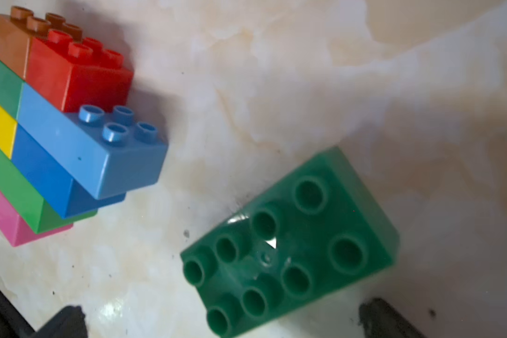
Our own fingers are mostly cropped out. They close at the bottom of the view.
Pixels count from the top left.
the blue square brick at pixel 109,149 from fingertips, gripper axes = left 4.4 centimetres; up 3.4 centimetres; forward 4.1 centimetres
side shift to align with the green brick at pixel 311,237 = right 2.3 centimetres
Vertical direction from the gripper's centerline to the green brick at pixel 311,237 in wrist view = up
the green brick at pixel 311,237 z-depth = 8.7 centimetres
